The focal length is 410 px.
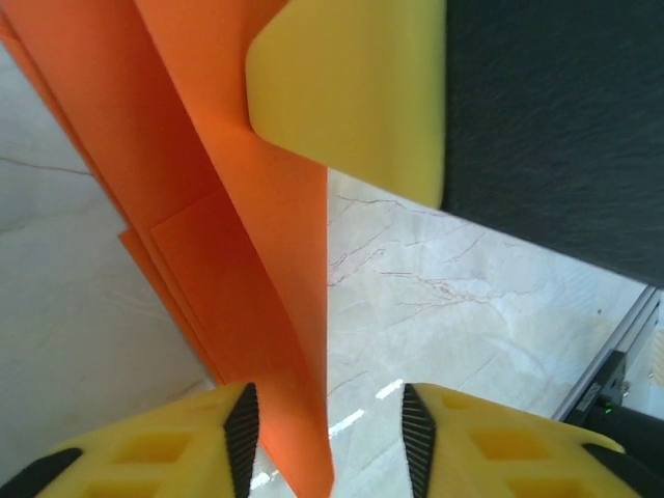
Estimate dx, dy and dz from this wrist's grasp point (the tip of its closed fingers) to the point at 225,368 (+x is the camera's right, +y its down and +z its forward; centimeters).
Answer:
(-2.5, -0.6, 0.6)

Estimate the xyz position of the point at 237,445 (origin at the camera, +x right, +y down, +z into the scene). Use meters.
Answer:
(-0.016, 0.036, 0.075)

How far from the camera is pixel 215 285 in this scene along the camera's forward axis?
0.094m

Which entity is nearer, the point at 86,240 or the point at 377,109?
the point at 377,109

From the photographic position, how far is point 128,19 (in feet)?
0.242

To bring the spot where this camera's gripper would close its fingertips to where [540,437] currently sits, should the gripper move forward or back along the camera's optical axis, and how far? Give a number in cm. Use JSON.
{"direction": "back", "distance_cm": 2.8}

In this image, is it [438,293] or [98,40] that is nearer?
[98,40]

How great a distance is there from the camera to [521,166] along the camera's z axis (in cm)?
4.2

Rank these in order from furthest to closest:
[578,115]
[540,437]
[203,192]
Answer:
[203,192], [540,437], [578,115]

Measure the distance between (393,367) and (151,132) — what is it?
112 millimetres

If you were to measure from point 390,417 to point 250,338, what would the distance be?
7.7cm

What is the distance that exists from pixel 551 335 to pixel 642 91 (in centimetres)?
26.8

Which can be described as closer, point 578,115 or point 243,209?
point 578,115

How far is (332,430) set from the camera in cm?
13.1

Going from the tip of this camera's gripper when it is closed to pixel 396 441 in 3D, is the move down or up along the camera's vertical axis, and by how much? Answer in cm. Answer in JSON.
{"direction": "down", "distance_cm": 3.9}

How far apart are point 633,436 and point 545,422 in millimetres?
326

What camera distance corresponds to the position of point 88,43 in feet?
0.233

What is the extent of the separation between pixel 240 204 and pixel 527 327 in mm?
211

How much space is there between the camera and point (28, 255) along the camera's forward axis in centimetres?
7.0

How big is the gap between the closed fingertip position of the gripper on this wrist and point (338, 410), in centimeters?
4.2

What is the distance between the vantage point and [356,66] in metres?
0.048

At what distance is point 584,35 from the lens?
3.5cm

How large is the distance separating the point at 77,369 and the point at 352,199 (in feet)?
0.267

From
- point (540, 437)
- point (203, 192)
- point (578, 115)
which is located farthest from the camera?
point (203, 192)

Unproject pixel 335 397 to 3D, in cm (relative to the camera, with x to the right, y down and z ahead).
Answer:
(0.3, 4.7, 13.0)

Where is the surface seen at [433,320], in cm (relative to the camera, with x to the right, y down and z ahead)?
(4.3, 2.8, 16.3)

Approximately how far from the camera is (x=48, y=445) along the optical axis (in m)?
0.076
